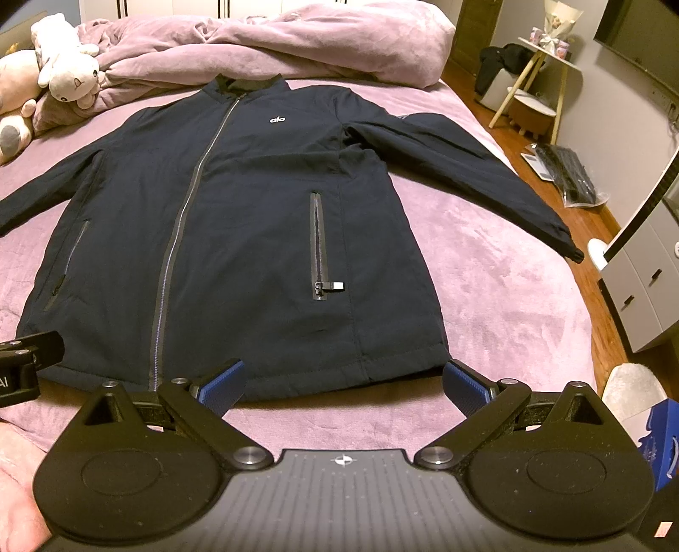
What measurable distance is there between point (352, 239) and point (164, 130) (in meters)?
0.465

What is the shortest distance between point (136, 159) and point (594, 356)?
4.951ft

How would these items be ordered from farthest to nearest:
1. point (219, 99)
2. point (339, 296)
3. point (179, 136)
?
point (219, 99) > point (179, 136) > point (339, 296)

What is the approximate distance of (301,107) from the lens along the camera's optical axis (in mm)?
553

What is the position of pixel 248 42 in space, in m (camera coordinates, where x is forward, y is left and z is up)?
(0.642, 0.256, 0.663)

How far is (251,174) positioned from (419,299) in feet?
0.975

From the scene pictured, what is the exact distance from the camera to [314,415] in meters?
0.268

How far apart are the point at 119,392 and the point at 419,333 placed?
258mm

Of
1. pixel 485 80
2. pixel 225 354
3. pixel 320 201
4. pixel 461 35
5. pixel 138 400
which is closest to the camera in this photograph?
pixel 138 400

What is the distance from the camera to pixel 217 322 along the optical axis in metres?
0.294

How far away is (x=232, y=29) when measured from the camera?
630 millimetres

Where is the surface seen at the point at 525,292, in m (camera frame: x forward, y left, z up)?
(0.358, -0.232, -0.007)

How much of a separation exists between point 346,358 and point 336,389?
0.097ft

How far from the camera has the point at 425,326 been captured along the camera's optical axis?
0.970 feet

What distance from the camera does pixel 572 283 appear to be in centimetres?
38.7

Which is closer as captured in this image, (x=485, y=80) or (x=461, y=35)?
(x=485, y=80)

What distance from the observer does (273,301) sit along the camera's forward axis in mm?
309

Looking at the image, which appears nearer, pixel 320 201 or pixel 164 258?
pixel 164 258

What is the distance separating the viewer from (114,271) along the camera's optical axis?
0.312 m

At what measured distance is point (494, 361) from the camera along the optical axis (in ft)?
1.025

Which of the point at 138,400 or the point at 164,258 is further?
the point at 164,258

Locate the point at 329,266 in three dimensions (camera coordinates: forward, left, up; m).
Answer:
(0.340, 0.015, 0.023)

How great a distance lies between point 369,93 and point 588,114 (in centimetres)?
176.5
